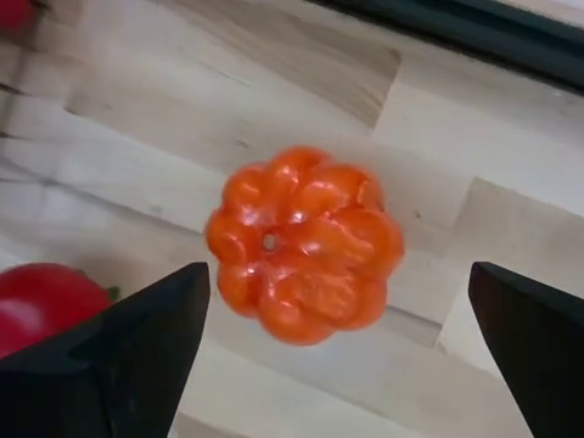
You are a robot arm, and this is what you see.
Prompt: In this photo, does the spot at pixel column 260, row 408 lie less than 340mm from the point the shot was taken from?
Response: yes

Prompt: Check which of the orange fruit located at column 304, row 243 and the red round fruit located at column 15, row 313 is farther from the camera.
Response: It's the red round fruit.

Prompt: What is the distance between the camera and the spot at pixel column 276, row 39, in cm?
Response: 20.3cm, roughly.

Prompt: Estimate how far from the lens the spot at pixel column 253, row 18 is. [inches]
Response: Close to 8.0in.

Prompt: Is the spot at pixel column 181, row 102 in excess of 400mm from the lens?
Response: no

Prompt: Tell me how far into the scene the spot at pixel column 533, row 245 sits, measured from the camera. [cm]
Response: Looks like 18.6cm.

